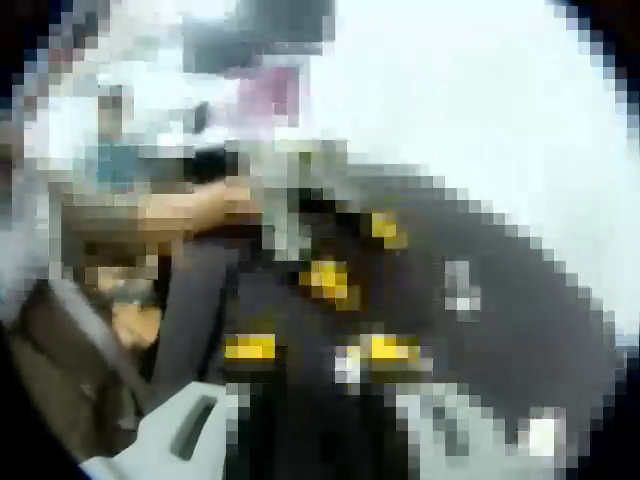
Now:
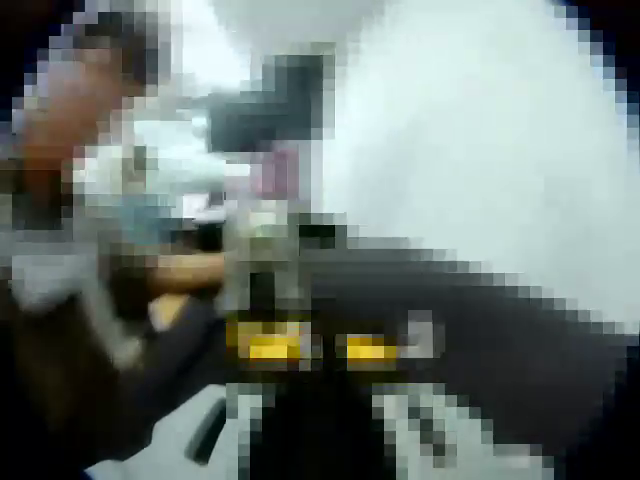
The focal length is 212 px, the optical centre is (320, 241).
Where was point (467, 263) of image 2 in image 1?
[482, 204]
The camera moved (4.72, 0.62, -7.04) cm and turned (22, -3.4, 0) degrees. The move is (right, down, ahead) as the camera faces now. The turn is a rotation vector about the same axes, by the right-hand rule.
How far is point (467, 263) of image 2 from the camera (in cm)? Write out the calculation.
Match in image 1: (482, 204)
Lens distortion: too large to triangulate
Depth ≈ 48.4 cm
